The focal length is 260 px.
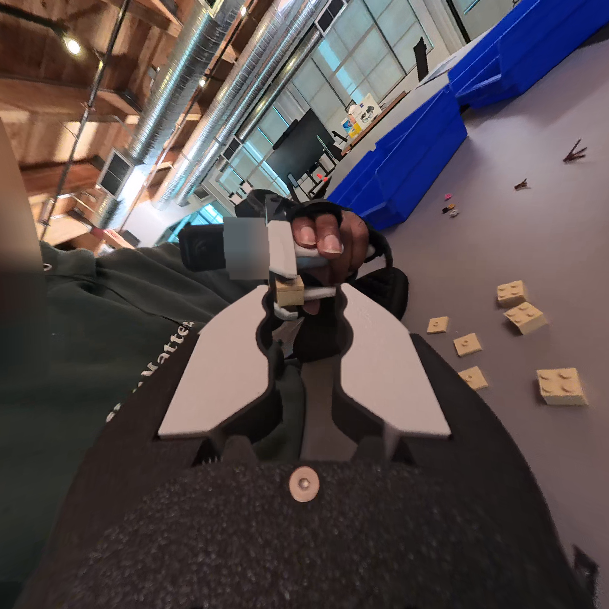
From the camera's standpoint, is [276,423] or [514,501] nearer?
[514,501]

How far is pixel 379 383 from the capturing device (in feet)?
0.245

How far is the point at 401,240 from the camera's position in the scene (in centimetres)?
41.3

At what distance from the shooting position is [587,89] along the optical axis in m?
0.326

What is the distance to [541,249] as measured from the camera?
0.213m

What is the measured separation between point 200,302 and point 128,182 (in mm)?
4464

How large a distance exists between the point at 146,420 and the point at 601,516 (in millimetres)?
178

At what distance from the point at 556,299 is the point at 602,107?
0.932 ft

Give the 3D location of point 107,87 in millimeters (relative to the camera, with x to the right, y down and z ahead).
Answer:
(-2498, -2747, 3233)

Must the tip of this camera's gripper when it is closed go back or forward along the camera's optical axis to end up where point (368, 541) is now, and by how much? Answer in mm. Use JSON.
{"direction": "back", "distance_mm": 102}

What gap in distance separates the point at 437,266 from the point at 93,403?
1.187ft

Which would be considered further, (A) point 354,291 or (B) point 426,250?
(B) point 426,250

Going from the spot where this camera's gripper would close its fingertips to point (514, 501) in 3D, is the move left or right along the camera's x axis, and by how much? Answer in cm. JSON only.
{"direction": "right", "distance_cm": 4.1}

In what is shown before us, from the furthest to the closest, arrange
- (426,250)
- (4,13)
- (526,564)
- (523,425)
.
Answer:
(4,13)
(426,250)
(523,425)
(526,564)

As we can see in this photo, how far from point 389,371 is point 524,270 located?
211 mm

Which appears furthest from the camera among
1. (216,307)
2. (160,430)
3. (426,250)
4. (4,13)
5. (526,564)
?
(4,13)

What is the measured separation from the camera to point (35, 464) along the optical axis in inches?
6.76

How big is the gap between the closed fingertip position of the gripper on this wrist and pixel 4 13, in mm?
3940

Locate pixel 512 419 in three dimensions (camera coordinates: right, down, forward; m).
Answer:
(0.121, 0.067, 0.149)

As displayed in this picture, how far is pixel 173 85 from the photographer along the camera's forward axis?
121.19 inches

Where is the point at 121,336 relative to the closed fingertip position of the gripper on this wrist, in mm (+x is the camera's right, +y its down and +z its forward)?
(-186, 41, 116)

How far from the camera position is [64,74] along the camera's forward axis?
2788 mm

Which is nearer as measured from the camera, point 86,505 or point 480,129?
point 86,505

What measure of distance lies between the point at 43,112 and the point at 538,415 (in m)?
4.078

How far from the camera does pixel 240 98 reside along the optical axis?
470.5cm

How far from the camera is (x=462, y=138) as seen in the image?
51.5 cm

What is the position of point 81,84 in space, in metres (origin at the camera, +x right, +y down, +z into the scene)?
(-2.599, -2.559, 2.977)
